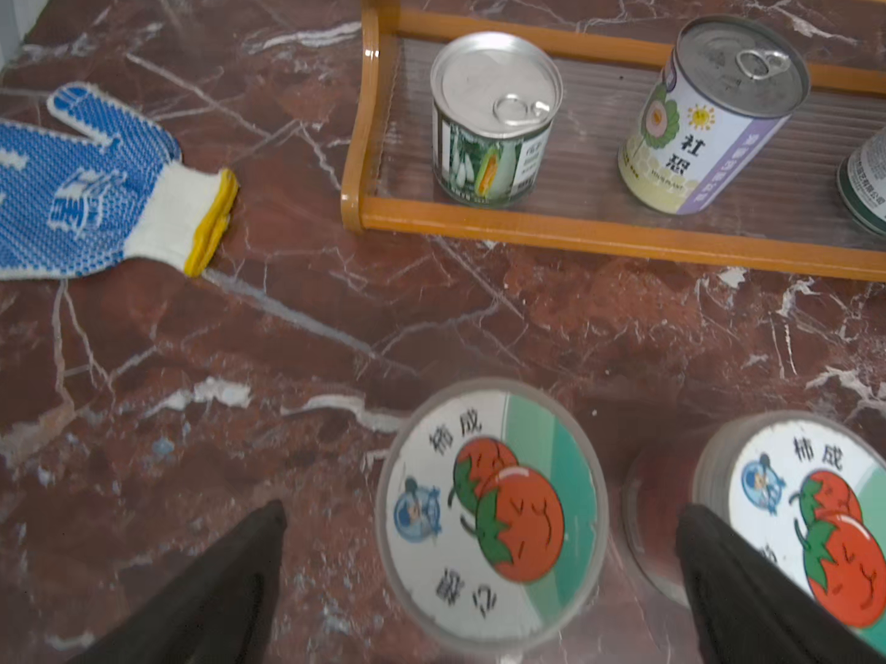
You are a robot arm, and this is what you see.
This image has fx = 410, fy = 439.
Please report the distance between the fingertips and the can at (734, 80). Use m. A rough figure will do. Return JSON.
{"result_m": 0.25}
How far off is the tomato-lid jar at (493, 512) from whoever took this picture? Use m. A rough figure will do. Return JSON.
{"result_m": 0.14}
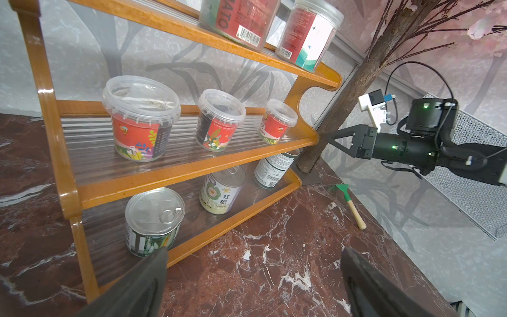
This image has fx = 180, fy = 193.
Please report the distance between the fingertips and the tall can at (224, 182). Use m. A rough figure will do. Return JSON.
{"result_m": 0.23}
